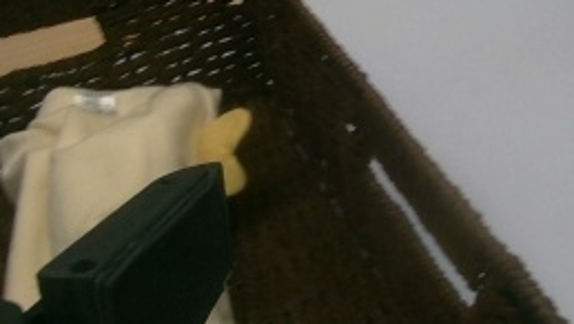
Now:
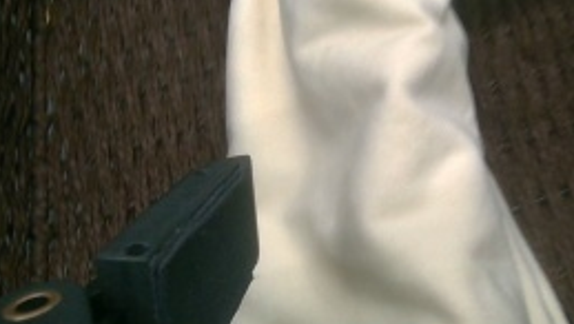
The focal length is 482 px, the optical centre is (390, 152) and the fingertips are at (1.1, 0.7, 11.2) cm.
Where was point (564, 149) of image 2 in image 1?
[313, 315]
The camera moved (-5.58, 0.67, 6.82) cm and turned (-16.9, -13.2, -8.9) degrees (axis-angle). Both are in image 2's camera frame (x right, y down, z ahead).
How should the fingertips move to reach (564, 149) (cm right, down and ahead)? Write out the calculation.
Same point in image 1: (313, 315)
Lens distortion: small
Corrected for the turn = (313, 315) rotated by (16.9, 13.2, 8.9) degrees = (414, 161)
Shift in x = 414 - 564 = -150 px
Pixels from centre = 414 - 390 = 24 px
Depth = (focal length · move right - pixels from centre · move ahead) / shift = (482 · (-5.58) - 24 · 6.82) / (-150) = (-2689.56 - 163.68) / (-150) = -2853.24 / (-150) = 19.0 cm
Right of the camera = (x - centre x) · depth / focal length = (564 - 390) · 19.0 / 482 = 6.9 cm
Down from the camera = (y - centre y) · depth / focal length = (149 - 152) · 19.0 / 482 = -0.1 cm
Offset = (right, down, depth) - fingertips = (6.9, -0.1, 19.0) - (1.1, 0.7, 11.2) = (5.8, -0.8, 7.8) cm
Between the fingers? no
